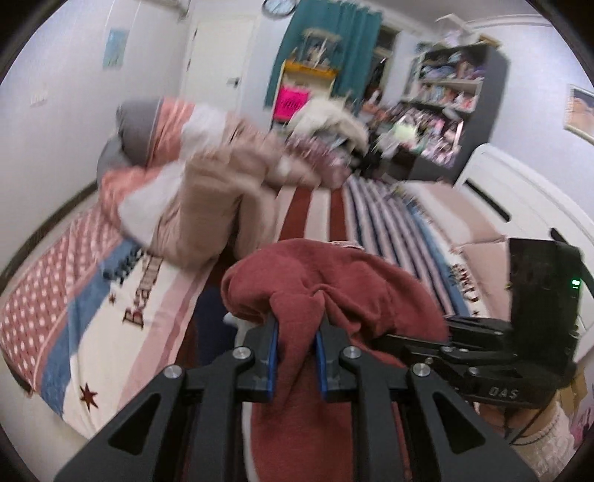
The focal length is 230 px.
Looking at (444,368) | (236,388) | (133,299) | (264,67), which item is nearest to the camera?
(236,388)

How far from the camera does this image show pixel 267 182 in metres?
0.904

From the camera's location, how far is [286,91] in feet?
7.063

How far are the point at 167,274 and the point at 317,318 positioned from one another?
18.85 inches

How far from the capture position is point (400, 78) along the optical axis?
212.8cm

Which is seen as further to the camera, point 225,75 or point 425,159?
point 225,75

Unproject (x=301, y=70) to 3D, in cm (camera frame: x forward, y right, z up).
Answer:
(202.0, 5.3, 209.2)

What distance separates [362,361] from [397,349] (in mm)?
77

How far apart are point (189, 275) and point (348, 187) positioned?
0.960m

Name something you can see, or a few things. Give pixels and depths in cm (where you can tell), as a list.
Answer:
- dark red knitted garment [334,282]: 13.6 cm
- white headboard [520,200]
- dark bookshelf [453,93]: 130.3 cm

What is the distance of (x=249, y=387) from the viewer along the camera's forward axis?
66mm

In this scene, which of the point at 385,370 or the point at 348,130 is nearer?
the point at 385,370

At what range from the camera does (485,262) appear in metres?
0.763

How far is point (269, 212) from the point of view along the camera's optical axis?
578 mm

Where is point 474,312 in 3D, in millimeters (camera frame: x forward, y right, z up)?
(618, 644, -223)

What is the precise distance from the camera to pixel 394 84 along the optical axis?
220.1 cm

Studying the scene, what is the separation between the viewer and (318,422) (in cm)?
8.6

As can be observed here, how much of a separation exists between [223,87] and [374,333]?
10.735 feet
